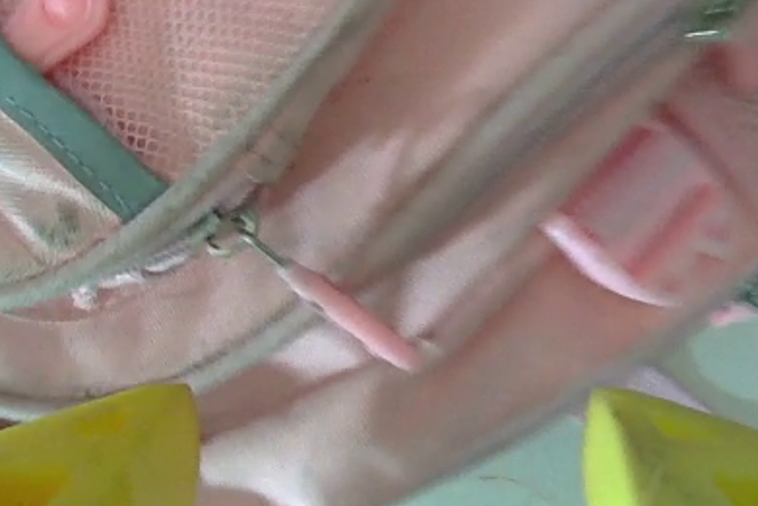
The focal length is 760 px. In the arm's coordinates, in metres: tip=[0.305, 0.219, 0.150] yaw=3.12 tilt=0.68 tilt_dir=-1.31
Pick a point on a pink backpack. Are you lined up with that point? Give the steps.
Pink backpack: at (353, 59)
Spot straight below the gripper: (461, 370)
Error right in the image ≈ -0.015 m
Error up in the image ≈ 0.059 m
Image right, in the arm's axes = (cos(yaw), sin(yaw)) = (cos(3.12), sin(3.12)) = (-1.000, 0.022)
Image up, in the arm's axes = (-sin(yaw), cos(yaw)) = (-0.022, -1.000)
Move = error right × image right + error up × image up = -0.015 × (-1.000, 0.022) + 0.059 × (-0.022, -1.000) = (0.014, -0.059) m
New position = tip + move = (0.305, 0.219) + (0.014, -0.059) = (0.319, 0.160) m
Length of the move = √(0.014² + (-0.059)²) = 0.061 m
Lined up (within 0.02 m)? 0.061 ≥ 0.02, so no
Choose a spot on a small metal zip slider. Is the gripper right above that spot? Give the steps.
Small metal zip slider: at (311, 285)
Spot straight below the gripper: (461, 370)
Error right in the image ≈ -0.026 m
Error up in the image ≈ 0.017 m
Image right, in the arm's axes = (cos(yaw), sin(yaw)) = (cos(3.12), sin(3.12)) = (-1.000, 0.022)
Image up, in the arm's axes = (-sin(yaw), cos(yaw)) = (-0.022, -1.000)
Move = error right × image right + error up × image up = -0.026 × (-1.000, 0.022) + 0.017 × (-0.022, -1.000) = (0.026, -0.018) m
New position = tip + move = (0.305, 0.219) + (0.026, -0.018) = (0.331, 0.201) m
Length of the move = √(0.026² + (-0.018)²) = 0.032 m
Lined up (within 0.02 m)? 0.032 ≥ 0.02, so no
